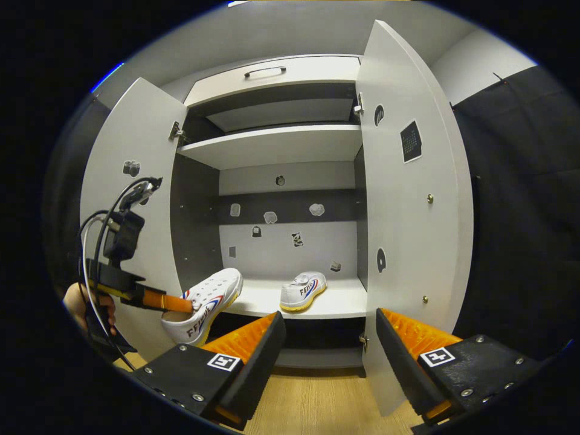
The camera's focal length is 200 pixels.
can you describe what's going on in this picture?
a fisheye view shows an open white and grey cabinet with one sneaker on its lower shelf and another being held near it by a second hand-held gripper.

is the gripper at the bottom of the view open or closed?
it's open

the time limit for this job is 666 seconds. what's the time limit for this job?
the time limit is 666 seconds.

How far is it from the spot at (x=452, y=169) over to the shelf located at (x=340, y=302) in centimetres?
42.9cm

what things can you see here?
there's a cabinet with open doors, a drawer, a pair of white sneakers, stickers, a hand holding a device with cables, and black and orange gripper jaws.

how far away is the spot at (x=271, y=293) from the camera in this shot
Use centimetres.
50.1cm

